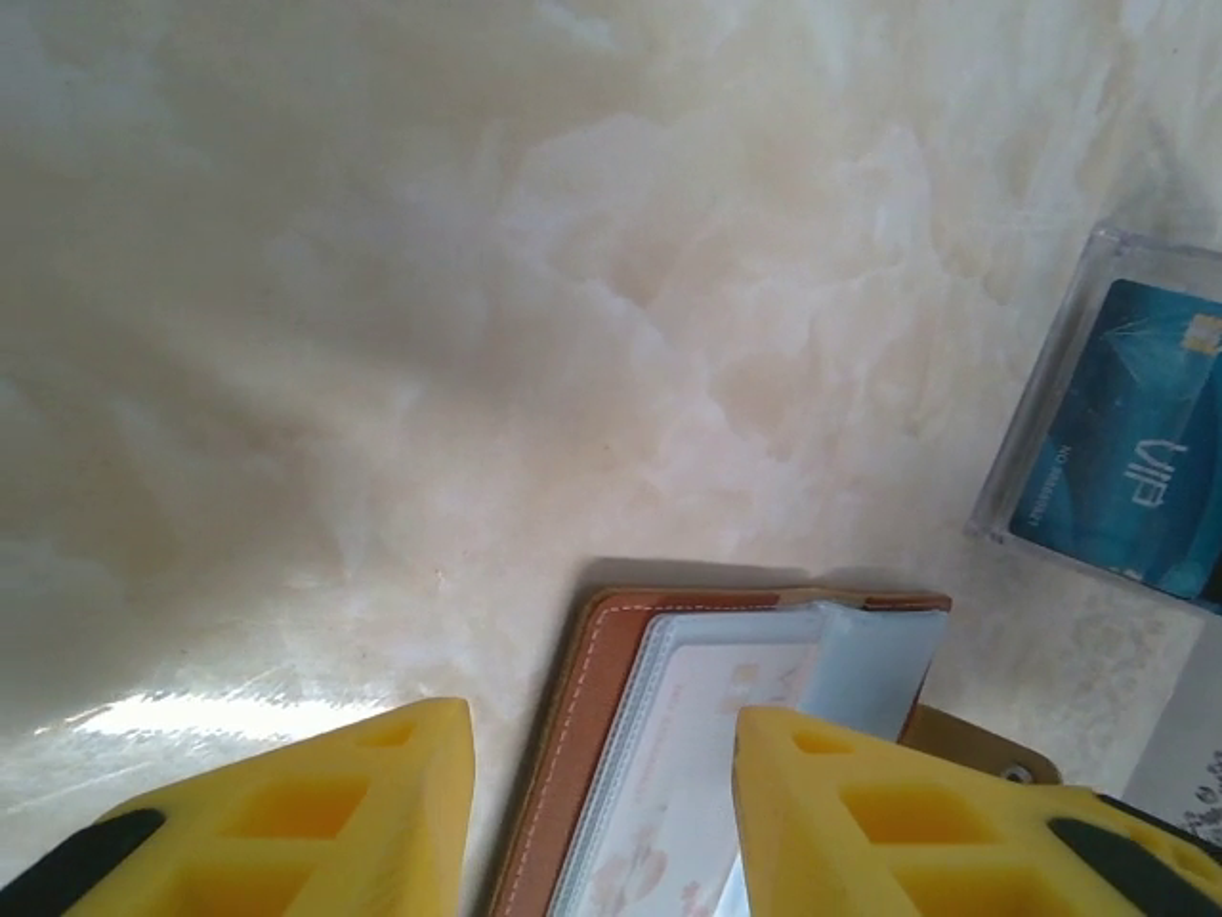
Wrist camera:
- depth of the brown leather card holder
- Approximately 13.7cm
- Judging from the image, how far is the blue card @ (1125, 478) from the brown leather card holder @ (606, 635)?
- Approximately 18.6cm
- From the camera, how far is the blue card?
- Approximately 22.8cm
